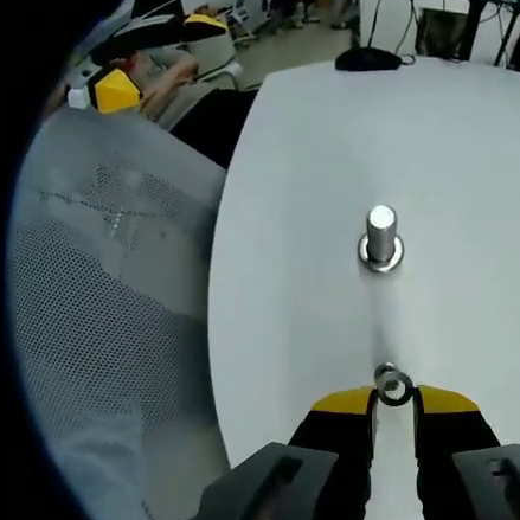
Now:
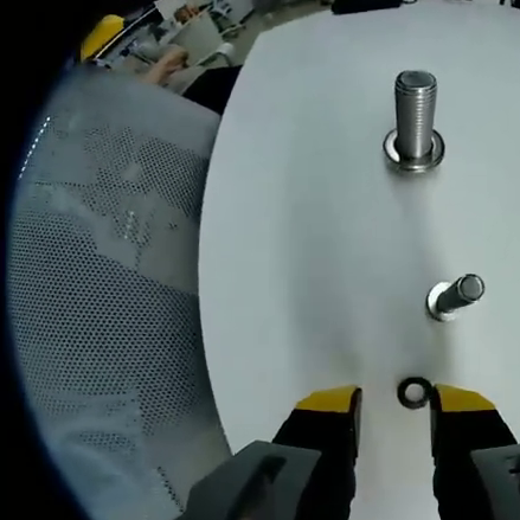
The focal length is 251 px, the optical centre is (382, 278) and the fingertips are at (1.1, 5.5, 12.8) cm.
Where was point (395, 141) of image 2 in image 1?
[366, 245]
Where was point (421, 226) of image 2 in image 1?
[380, 315]
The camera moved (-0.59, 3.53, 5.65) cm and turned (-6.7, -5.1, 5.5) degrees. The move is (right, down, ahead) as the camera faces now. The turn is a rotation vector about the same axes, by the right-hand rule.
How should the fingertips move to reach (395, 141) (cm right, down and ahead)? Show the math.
Same point in image 1: (366, 245)
Lens distortion: too large to triangulate
Depth by eye ≈ 13.8 cm
Right of the camera ≈ 0.8 cm
Down from the camera ≈ -8.4 cm
Offset = (right, down, depth) - fingertips = (0.8, -8.4, 13.8) - (1.1, 5.5, 12.8) = (-0.3, -13.9, 1.0) cm
If I closed now, would that point be between the fingertips? no
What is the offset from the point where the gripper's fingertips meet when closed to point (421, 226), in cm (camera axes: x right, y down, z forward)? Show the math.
Same point in image 1: (380, 315)
Lens distortion: small
Corrected for the turn = (380, 315) rotated by (6.7, 5.1, -5.5) degrees = (404, 284)
Shift in y = 284 - 226 = 58 px
Pixels from centre = 284 - 278 = 6 px
Depth = (focal length · move down - pixels from centre · move ahead) / shift = (251 · 3.53 - 6 · 5.65) / 58 = (886.03 - 33.9) / 58 = 852.13 / 58 = 14.7 cm
Right of the camera = (x - centre x) · depth / focal length = (421 - 382) · 14.7 / 251 = 2.3 cm
Down from the camera = (y - centre y) · depth / focal length = (226 - 278) · 14.7 / 251 = -3.0 cm
Offset = (right, down, depth) - fingertips = (2.3, -3.0, 14.7) - (1.1, 5.5, 12.8) = (1.2, -8.5, 1.9) cm
If I closed now, would that point be between the fingertips? no
